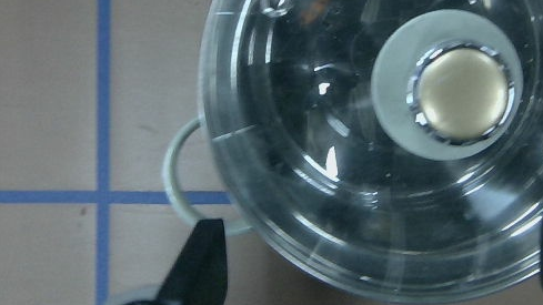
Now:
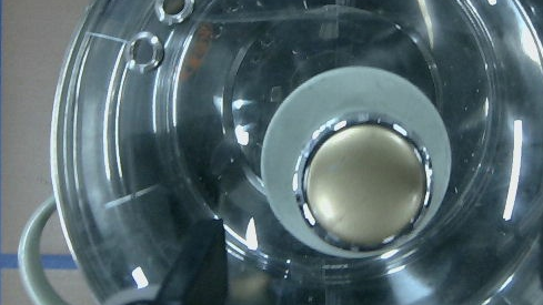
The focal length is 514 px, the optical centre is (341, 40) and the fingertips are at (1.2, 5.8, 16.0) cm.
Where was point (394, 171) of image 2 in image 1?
[485, 81]
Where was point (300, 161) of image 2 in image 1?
[414, 77]
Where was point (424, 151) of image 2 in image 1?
[506, 67]
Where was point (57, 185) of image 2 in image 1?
[203, 105]
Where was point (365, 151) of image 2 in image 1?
[461, 68]
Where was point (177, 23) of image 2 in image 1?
out of view
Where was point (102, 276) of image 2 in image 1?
[237, 181]
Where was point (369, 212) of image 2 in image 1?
[468, 113]
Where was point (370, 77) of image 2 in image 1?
[458, 16]
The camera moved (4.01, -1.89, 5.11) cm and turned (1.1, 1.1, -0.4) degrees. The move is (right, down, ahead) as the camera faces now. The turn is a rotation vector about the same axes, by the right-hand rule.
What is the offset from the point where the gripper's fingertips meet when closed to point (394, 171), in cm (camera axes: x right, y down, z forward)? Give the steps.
Same point in image 1: (485, 81)
Lens distortion: small
Without the rotation = (485, 81) rotated by (-1.1, -1.1, 0.4) degrees = (474, 92)
Shift in x = 474 - 394 = 80 px
Pixels from centre = 474 - 341 = 133 px
Depth = (focal length * move right - pixels from centre * move ahead) / shift = (514 * 4.01 - 133 * 5.11) / 80 = (2061.14 - 679.63) / 80 = 1381.51 / 80 = 17.3 cm
Right of the camera = (x - centre x) * depth / focal length = (394 - 341) * 17.3 / 514 = 1.8 cm
Down from the camera = (y - centre y) * depth / focal length = (171 - 40) * 17.3 / 514 = 4.4 cm
From the fingertips = (right, down, depth) - fingertips = (1.8, 4.4, 17.3) - (1.2, 5.8, 16.0) = (0.6, -1.4, 1.3) cm
Would the fingertips close on that exact spot? maybe
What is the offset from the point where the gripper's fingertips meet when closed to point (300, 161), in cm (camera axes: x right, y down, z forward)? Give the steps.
Same point in image 1: (414, 77)
Lens distortion: small
Without the rotation = (414, 77) rotated by (-1.1, -1.1, 0.4) degrees = (404, 87)
Shift in x = 404 - 300 = 104 px
Pixels from centre = 404 - 341 = 63 px
Depth = (focal length * move right - pixels from centre * move ahead) / shift = (514 * 4.01 - 63 * 5.11) / 104 = (2061.14 - 321.93) / 104 = 1739.21 / 104 = 16.7 cm
Right of the camera = (x - centre x) * depth / focal length = (300 - 341) * 16.7 / 514 = -1.3 cm
Down from the camera = (y - centre y) * depth / focal length = (161 - 40) * 16.7 / 514 = 3.9 cm
From the fingertips = (right, down, depth) - fingertips = (-1.3, 3.9, 16.7) - (1.2, 5.8, 16.0) = (-2.5, -1.9, 0.7) cm
Would the fingertips close on that exact spot? no
